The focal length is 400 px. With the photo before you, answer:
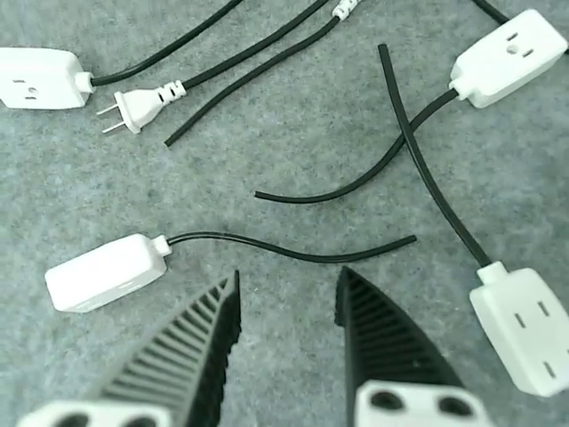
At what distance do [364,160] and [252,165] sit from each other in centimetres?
6.3

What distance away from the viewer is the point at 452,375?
8.3 cm

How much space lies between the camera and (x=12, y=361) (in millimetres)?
211

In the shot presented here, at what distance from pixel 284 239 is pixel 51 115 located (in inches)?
6.55

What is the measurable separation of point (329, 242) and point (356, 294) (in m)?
0.097

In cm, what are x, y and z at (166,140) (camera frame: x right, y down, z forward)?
(-6.8, -4.3, 23.4)

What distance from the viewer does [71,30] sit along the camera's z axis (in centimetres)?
26.6

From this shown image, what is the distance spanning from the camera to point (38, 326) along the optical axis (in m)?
0.215

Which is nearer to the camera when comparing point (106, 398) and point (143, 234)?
point (106, 398)

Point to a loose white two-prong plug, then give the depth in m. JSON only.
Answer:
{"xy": [135, 107], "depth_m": 0.232}

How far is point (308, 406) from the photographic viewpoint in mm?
192

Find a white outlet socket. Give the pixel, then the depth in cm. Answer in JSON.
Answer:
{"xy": [105, 271], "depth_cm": 19.0}

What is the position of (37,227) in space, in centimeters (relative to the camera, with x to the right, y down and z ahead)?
(-14.1, 0.8, 23.0)

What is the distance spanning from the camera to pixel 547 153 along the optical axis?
8.46 inches

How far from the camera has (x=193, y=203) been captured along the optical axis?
0.741 feet

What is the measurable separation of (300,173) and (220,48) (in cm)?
9.8

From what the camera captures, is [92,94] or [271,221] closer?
[271,221]

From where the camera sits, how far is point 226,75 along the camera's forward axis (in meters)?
0.246

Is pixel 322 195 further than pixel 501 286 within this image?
Yes
